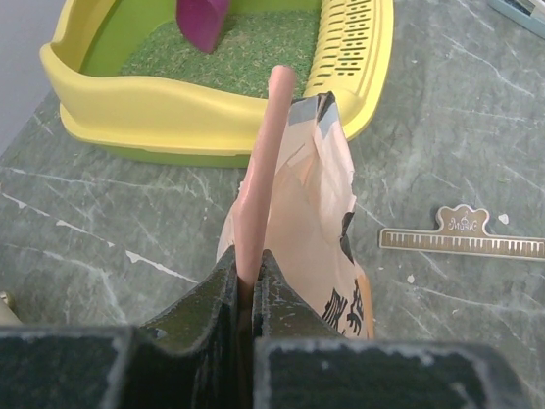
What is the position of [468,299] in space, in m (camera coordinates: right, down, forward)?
(0.175, 0.085, 0.379)

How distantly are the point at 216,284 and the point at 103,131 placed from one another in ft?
1.28

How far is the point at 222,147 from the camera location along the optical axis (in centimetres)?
40.7

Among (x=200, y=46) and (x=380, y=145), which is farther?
(x=200, y=46)

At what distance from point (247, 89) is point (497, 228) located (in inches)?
12.32

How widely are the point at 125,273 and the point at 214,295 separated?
404 mm

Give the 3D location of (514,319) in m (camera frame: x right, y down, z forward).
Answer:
(0.209, 0.099, 0.364)

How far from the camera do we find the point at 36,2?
58.1 centimetres

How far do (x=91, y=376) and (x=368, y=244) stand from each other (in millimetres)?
405

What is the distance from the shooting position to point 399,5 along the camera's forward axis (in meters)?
0.55

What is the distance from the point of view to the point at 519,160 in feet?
1.39

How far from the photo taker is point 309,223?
19.3 cm

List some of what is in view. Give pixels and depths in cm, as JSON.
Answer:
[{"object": "bag", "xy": [309, 196], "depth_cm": 20.3}]

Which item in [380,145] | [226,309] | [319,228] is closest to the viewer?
[226,309]

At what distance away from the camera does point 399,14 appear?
1.787 feet

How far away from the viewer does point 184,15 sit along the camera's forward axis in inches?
19.43

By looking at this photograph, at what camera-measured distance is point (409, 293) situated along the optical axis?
0.39 meters

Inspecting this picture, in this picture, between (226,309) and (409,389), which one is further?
(226,309)
